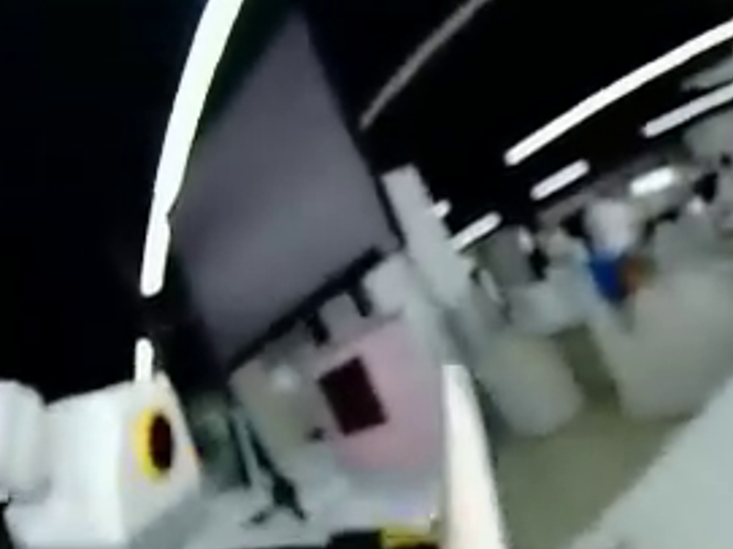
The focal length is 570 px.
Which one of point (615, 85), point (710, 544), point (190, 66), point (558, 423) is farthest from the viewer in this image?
point (615, 85)

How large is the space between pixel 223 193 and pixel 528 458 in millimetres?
3090

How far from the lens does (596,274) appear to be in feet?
9.942

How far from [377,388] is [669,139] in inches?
196.12

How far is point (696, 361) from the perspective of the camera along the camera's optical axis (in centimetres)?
251.6

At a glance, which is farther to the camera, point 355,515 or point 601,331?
point 601,331

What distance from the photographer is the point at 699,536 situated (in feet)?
1.600

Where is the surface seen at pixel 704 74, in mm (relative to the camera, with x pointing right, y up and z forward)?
(2818, 2039, 4415)

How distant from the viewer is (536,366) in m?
3.593

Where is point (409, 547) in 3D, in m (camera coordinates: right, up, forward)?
(0.013, -0.102, 0.200)

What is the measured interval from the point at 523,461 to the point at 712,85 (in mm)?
3775

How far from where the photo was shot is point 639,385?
277.1cm

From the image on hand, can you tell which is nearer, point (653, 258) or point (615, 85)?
point (653, 258)

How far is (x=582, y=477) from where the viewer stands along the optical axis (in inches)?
105.67

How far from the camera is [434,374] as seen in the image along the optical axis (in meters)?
0.761

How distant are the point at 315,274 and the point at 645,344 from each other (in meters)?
2.445

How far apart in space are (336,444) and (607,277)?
244.1cm

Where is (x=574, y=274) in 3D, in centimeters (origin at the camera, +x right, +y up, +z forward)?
(118.1, 2.1, 316.1)

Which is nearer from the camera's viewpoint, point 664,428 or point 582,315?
point 664,428

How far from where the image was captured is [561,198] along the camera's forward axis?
5.428 meters

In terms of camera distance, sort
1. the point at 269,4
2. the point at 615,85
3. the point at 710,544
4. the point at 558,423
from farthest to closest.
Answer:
the point at 615,85 > the point at 558,423 > the point at 269,4 > the point at 710,544

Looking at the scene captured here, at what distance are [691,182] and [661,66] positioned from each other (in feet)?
3.718

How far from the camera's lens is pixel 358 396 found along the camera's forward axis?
0.903 m
